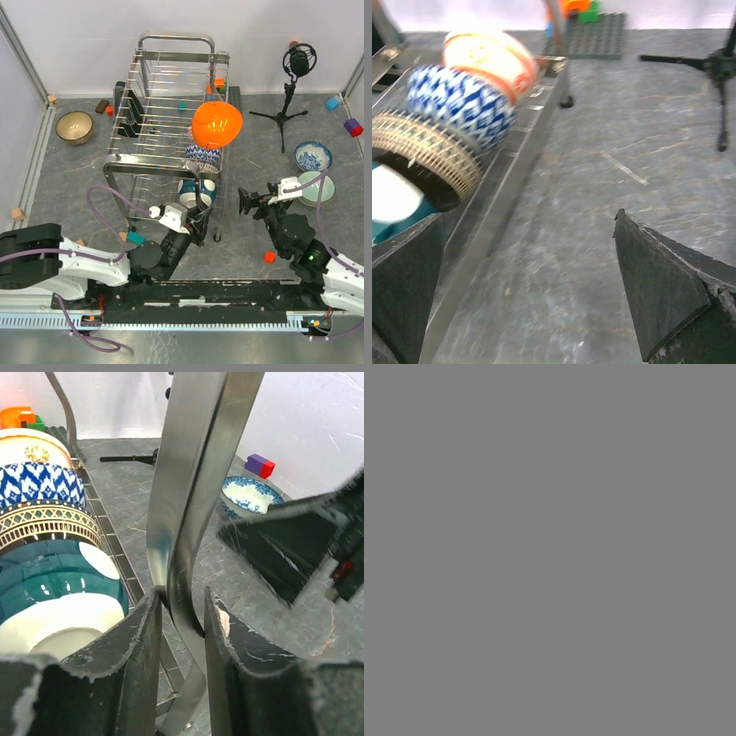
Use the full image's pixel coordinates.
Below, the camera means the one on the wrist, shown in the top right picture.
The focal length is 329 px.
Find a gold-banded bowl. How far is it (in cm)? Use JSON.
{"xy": [421, 148], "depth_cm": 25.3}
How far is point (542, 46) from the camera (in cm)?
56.1
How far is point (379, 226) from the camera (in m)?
0.21
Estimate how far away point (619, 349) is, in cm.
26.4
